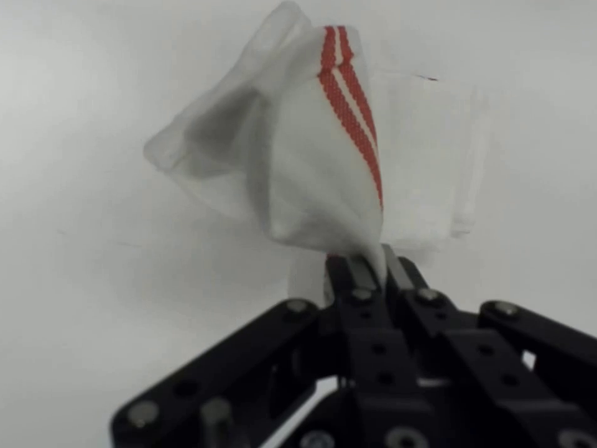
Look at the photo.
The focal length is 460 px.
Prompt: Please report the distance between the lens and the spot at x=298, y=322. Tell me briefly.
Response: Looks like 11.4 cm.

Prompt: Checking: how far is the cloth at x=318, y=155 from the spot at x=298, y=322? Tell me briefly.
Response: Approximately 6.5 cm.

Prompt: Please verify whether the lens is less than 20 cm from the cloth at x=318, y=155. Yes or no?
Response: Yes

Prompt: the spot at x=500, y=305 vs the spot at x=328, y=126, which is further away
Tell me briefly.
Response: It would be the spot at x=328, y=126.

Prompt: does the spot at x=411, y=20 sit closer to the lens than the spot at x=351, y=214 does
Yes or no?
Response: No

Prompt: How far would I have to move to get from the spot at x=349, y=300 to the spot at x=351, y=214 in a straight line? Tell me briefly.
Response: It's about 4.3 cm.

